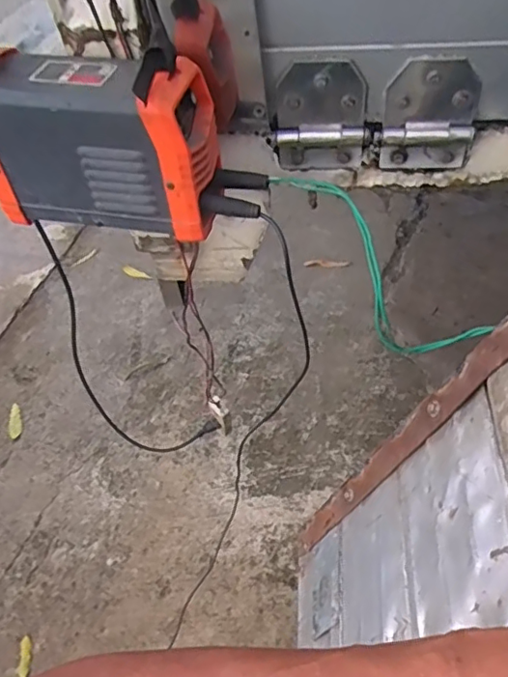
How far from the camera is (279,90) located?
2.157 feet

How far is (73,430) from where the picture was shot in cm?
209.5

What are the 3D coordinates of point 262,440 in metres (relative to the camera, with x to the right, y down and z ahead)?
(0.027, 0.327, 1.783)

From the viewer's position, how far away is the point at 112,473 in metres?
1.895

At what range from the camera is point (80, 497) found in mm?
1881

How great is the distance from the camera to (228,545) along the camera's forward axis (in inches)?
62.30

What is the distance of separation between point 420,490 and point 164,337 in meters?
1.762

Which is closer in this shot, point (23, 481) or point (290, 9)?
point (290, 9)

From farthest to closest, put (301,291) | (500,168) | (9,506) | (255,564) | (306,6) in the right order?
1. (301,291)
2. (9,506)
3. (255,564)
4. (500,168)
5. (306,6)

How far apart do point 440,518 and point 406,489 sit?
0.339 ft

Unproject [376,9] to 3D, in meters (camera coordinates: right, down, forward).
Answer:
(0.123, -0.328, 0.586)

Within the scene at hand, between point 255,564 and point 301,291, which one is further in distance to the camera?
point 301,291

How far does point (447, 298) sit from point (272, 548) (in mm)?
1046

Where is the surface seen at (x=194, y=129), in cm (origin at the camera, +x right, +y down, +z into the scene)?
(-6.4, -22.4, 63.4)

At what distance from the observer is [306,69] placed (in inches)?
25.29

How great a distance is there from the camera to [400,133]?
67.9 cm

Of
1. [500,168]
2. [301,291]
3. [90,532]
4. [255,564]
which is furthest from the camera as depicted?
[301,291]

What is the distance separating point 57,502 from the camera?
188.9 centimetres

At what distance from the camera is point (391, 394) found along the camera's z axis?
5.693ft

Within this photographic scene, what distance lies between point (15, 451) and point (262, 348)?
1009mm

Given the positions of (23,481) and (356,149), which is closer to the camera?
(356,149)

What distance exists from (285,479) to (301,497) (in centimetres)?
8.5

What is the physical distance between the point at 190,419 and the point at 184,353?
31.1cm
